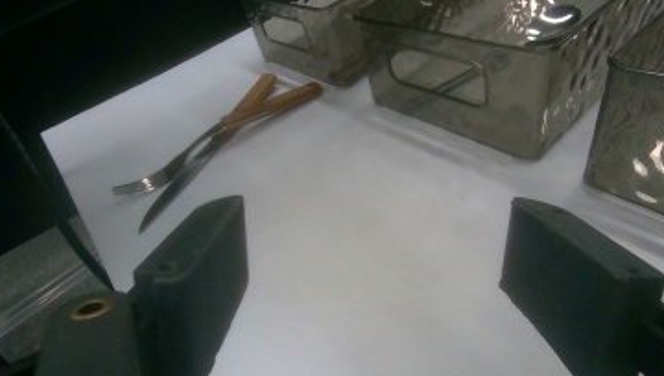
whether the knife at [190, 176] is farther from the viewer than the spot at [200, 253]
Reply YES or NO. YES
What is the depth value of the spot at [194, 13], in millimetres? I'd say 1054 mm.
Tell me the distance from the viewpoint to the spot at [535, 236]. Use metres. The depth is 0.086 m.
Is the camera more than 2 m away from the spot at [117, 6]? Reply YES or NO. NO
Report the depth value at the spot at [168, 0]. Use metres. The depth is 1.024 m.
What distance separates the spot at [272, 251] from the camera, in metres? Maybe 0.252 m.
